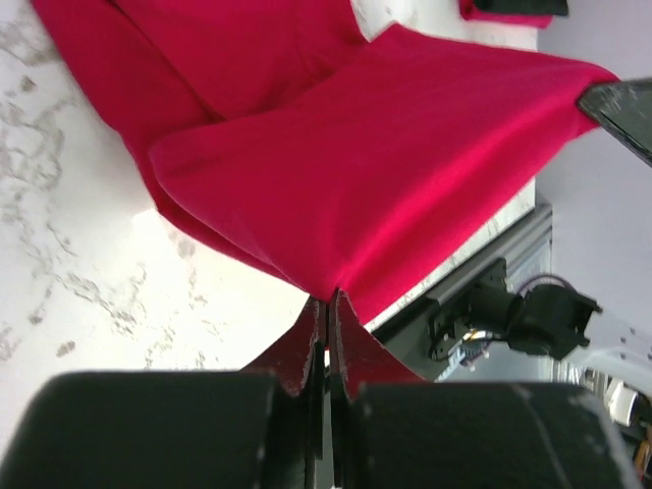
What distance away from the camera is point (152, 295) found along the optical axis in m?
0.270

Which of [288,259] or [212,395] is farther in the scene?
[288,259]

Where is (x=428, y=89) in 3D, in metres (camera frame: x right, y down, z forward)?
(0.058, -0.094, 0.239)

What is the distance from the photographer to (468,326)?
568 mm

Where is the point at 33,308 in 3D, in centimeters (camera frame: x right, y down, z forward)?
(-17.0, 3.5, 22.5)

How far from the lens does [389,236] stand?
173 millimetres

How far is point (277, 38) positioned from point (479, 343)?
1.670 feet

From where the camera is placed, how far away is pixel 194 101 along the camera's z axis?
25.5 centimetres

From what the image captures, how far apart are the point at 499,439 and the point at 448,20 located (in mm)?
499

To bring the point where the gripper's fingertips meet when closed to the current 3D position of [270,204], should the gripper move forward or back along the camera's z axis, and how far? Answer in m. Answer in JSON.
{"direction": "forward", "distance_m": 0.029}

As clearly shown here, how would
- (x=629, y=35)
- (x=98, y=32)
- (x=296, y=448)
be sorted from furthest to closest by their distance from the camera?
1. (x=629, y=35)
2. (x=98, y=32)
3. (x=296, y=448)

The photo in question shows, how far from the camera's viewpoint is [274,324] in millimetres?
346

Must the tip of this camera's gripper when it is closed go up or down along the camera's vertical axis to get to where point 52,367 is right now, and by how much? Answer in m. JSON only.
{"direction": "down", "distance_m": 0.054}

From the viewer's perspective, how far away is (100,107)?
0.226 meters

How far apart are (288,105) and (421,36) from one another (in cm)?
12.3

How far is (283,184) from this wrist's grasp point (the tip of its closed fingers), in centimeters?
6.3

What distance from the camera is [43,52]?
0.208 metres

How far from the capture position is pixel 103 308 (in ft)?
0.820

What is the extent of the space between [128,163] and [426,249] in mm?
188

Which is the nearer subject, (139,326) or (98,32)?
(98,32)

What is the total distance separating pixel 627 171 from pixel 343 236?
0.682 meters

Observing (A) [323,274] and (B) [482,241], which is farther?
(B) [482,241]

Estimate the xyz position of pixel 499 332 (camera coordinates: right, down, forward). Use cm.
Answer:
(22.2, 11.4, 52.6)

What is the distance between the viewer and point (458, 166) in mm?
191

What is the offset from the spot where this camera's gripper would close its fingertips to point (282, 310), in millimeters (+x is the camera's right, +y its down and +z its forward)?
(-41, 37, 201)

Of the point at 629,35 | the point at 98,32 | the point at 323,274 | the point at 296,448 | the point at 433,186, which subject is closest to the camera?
the point at 296,448

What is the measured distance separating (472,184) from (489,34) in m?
0.401
